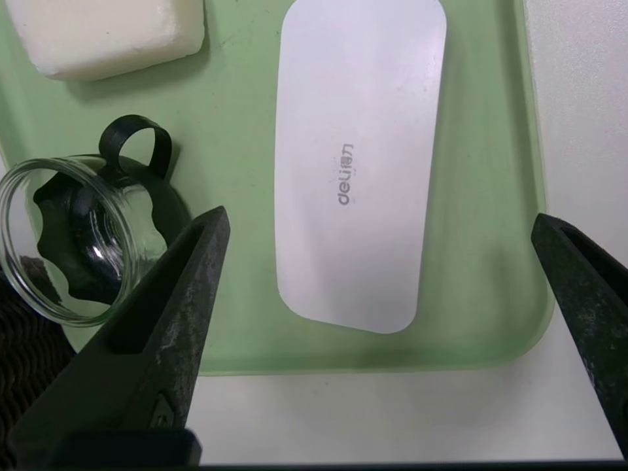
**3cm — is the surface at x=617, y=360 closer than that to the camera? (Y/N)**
N

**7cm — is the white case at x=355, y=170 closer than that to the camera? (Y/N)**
N

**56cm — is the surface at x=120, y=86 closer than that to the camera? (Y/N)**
Y

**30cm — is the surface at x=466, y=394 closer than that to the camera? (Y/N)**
Y

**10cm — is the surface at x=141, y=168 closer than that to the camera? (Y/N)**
N

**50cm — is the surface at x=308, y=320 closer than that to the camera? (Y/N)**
Y

